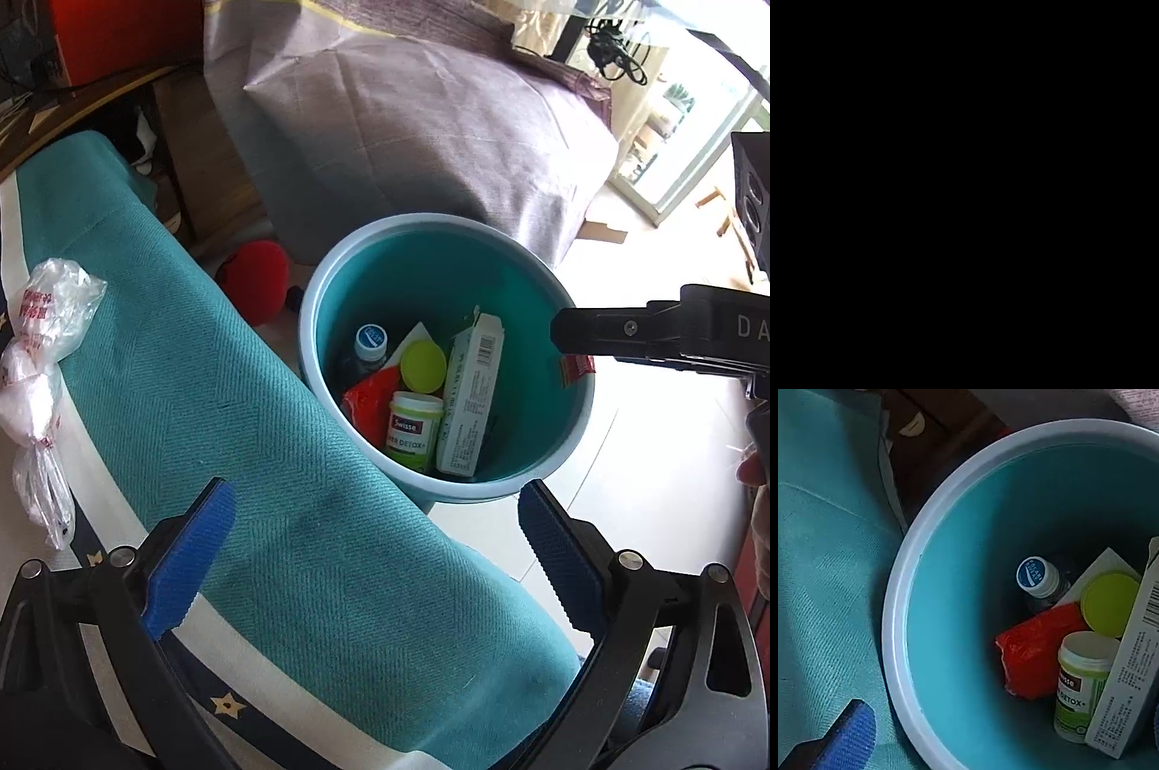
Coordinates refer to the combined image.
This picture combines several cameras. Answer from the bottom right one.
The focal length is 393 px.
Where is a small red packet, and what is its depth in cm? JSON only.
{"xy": [1036, 656], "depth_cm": 32.7}
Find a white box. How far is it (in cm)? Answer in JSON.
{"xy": [1140, 660], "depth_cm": 25.6}
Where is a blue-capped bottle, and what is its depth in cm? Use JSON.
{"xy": [1038, 574], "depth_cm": 31.3}
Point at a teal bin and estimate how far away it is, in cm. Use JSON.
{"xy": [919, 635], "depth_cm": 27.1}
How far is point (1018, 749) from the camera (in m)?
0.271
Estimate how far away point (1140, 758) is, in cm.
24.2
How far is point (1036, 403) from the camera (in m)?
0.268
